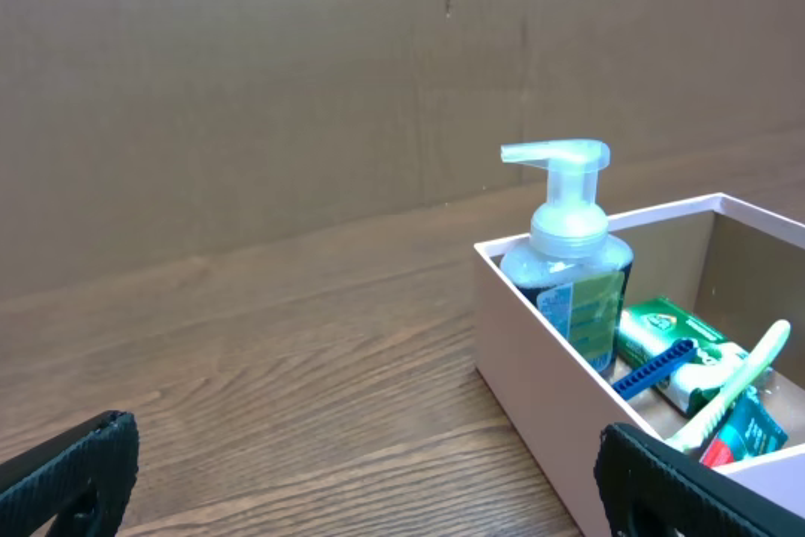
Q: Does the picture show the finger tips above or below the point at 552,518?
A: above
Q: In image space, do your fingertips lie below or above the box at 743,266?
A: below
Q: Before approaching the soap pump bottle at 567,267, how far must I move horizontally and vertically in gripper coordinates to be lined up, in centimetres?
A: 11.7 centimetres to the right and 4.9 centimetres down
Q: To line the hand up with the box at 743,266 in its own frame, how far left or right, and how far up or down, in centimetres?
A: 26.0 centimetres to the right and 7.1 centimetres down
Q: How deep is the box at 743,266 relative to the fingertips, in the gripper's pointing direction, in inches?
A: around 9.0 inches
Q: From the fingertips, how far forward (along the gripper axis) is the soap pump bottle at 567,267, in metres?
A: around 0.180 metres
